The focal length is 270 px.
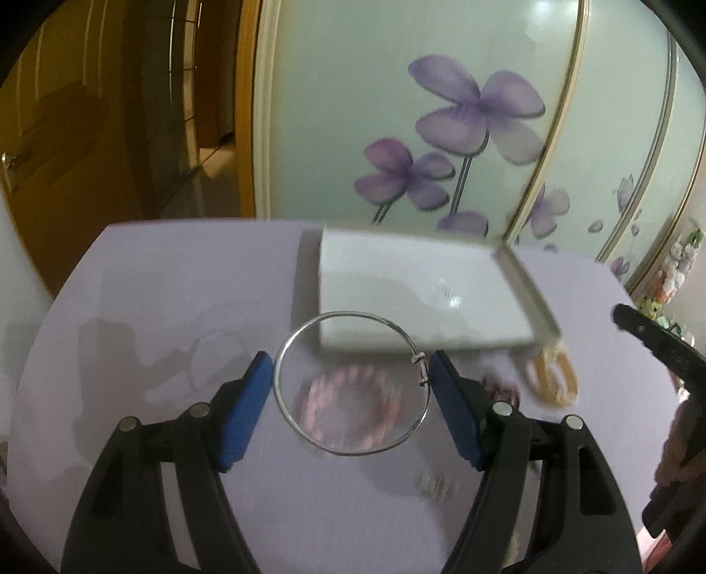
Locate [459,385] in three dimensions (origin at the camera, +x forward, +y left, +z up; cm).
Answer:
(8.5, -3.8, -3.4)

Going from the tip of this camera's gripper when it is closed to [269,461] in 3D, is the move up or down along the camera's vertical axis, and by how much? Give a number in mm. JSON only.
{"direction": "down", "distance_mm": 97}

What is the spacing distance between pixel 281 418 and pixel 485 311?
264mm

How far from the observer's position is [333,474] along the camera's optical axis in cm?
17.0

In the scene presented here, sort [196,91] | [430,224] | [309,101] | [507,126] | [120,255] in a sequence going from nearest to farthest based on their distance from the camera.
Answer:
[120,255], [309,101], [507,126], [430,224], [196,91]

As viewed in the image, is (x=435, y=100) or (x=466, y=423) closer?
(x=466, y=423)

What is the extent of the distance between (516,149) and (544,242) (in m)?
0.504

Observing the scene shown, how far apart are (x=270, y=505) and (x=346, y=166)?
69.0 centimetres

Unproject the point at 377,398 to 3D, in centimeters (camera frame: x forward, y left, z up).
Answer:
(21.9, -2.2, -9.5)

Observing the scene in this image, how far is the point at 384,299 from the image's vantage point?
30.0 centimetres

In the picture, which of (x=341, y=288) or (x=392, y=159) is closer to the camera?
(x=341, y=288)

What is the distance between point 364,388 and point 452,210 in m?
0.692

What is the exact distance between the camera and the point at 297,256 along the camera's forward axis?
1.087 feet

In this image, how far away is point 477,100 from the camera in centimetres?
50.9

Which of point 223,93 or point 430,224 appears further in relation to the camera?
point 223,93

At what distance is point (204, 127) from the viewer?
7.537 feet

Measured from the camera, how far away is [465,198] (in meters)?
0.733

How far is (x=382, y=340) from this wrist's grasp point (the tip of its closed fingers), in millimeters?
128

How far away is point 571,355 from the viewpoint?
0.904 ft

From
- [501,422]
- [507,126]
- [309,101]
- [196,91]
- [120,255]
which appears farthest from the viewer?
[196,91]

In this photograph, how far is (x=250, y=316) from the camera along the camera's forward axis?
0.260m

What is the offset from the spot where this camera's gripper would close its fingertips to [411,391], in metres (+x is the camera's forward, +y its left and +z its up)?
(0.097, -0.054, -0.058)

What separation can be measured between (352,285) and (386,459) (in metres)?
0.189

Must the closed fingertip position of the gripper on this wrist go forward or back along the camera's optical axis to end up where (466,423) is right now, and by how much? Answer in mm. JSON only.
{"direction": "back", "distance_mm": 59}

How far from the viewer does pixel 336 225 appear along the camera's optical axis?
353 millimetres

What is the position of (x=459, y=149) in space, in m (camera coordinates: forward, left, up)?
(0.615, -0.288, 0.372)

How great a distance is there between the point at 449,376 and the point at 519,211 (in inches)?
35.34
